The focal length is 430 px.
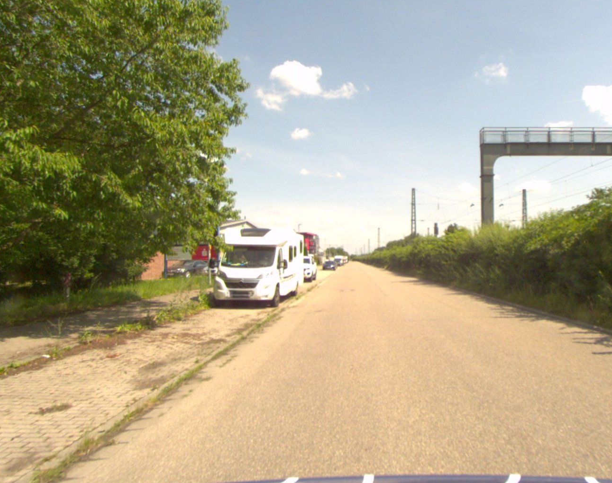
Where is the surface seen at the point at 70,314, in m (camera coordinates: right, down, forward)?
(-6.19, 2.01, 12.72)

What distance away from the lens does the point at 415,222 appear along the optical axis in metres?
57.2

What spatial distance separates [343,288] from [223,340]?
15.4 meters

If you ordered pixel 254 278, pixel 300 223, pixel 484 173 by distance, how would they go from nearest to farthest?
pixel 254 278
pixel 484 173
pixel 300 223

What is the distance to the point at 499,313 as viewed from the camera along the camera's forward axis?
11.6 metres

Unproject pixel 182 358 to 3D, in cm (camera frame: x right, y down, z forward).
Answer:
(-209, 208, 794)

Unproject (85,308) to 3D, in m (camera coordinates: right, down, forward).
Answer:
(-6.42, 2.04, 14.03)

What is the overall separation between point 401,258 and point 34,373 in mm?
43254

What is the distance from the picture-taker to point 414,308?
44.6 ft

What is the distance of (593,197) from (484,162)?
148 feet

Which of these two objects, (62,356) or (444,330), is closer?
(62,356)

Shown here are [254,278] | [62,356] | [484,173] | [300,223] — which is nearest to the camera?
[62,356]

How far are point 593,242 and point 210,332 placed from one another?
9.31 metres

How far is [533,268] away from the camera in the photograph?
40.8ft

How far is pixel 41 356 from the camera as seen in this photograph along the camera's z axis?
7802mm

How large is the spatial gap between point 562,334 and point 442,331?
2.46m

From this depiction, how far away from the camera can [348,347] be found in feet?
26.5

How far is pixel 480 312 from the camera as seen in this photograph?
11.9 meters

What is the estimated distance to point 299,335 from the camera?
980 centimetres

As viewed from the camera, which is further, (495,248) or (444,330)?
(495,248)

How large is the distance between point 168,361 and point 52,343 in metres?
2.71

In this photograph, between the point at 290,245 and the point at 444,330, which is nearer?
the point at 444,330

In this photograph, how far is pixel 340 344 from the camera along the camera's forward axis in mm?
8421
